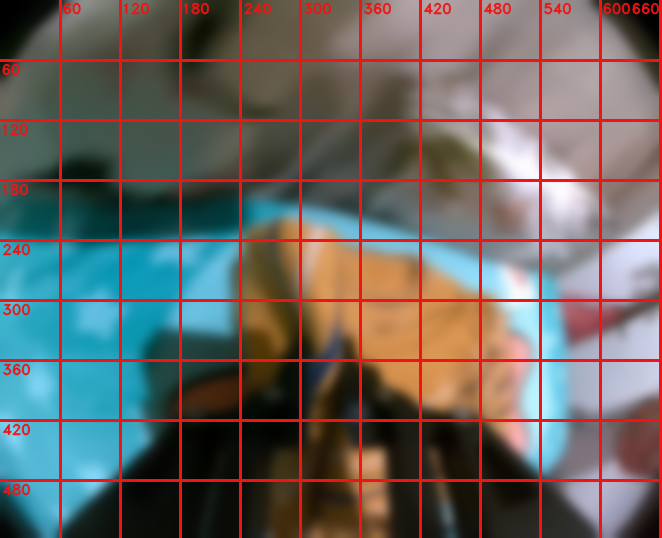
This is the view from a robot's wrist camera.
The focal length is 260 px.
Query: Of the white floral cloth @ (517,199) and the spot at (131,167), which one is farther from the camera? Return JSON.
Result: {"result": "white floral cloth @ (517,199)"}
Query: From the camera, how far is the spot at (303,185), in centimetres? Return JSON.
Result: {"result_cm": 28.2}
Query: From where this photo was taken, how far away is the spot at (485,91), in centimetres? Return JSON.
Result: {"result_cm": 14.1}
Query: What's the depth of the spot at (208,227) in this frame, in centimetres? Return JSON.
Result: {"result_cm": 21.9}
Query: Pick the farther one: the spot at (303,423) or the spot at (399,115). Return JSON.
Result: {"result": "spot at (399,115)"}
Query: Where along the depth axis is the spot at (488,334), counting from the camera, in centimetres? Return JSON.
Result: {"result_cm": 25.9}
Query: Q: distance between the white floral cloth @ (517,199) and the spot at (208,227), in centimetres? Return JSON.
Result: {"result_cm": 32.5}
